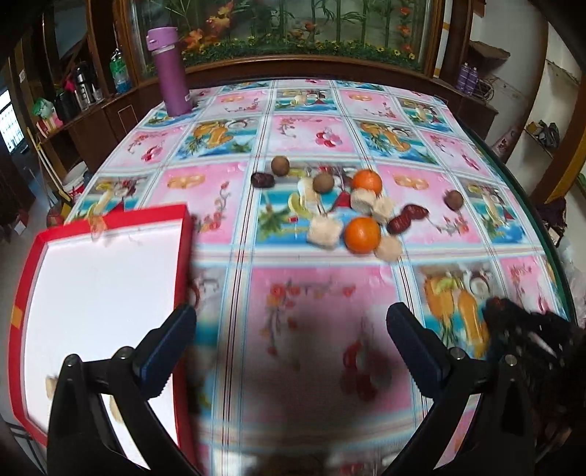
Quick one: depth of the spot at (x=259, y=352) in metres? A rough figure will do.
Roughly 0.15 m from the viewpoint.
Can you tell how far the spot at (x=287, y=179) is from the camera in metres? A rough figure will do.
The camera is 0.25 m from the spot at (x=287, y=179).
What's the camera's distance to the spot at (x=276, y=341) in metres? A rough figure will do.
It's about 0.15 m away.
